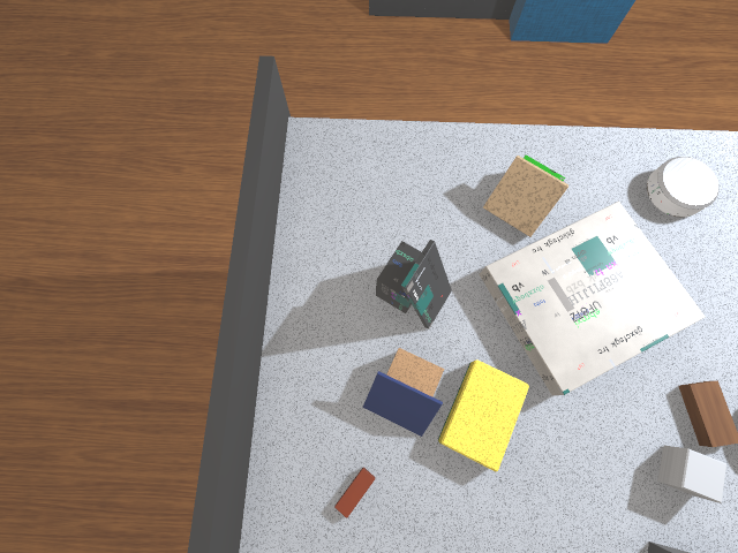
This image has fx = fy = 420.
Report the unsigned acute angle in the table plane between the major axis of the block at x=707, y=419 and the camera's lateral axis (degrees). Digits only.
82
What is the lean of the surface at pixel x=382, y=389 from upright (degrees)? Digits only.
37
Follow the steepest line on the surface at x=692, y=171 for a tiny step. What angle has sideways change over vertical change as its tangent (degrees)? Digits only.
90
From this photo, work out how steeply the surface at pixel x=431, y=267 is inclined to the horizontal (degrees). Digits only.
68
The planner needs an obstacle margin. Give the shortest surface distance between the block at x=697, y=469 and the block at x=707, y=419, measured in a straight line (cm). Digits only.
1.6
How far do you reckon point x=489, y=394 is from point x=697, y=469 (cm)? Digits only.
24.0
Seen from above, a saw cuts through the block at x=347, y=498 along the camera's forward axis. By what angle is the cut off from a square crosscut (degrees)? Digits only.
52
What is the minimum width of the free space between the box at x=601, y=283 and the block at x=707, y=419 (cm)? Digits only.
6.2
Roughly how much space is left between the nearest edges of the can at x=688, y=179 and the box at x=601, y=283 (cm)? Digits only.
6.9
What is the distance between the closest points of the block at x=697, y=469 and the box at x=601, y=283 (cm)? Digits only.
11.2
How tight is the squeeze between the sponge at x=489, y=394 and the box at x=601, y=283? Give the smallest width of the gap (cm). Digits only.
2.9
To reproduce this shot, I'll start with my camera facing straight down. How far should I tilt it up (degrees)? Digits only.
17
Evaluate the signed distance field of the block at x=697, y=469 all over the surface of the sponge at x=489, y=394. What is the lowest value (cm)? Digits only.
18.4
